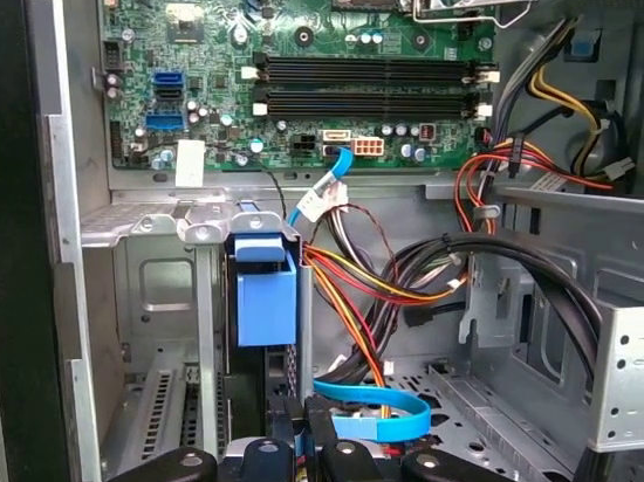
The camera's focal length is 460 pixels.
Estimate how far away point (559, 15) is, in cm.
28.0
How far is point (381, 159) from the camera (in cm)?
30.3
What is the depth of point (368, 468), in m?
0.101
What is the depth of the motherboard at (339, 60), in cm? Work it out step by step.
Real size ≈ 24.1 cm
Endpoints: (103, 60), (490, 60)
Size in the image = 490 − 103 = 387 px
Distance from the camera = focal length × real size / size in the image = 460 × 24.1 / 387 = 28.6 cm
